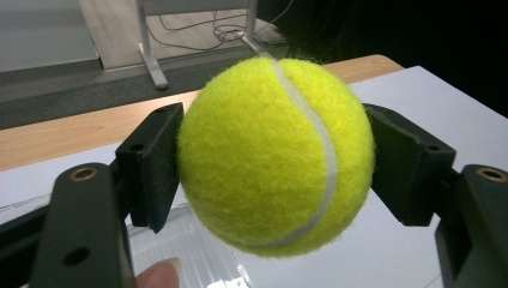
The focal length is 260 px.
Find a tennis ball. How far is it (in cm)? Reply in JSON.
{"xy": [276, 139], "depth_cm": 7.4}
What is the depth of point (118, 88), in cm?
152.5
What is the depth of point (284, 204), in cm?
7.6
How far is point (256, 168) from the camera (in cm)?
7.5
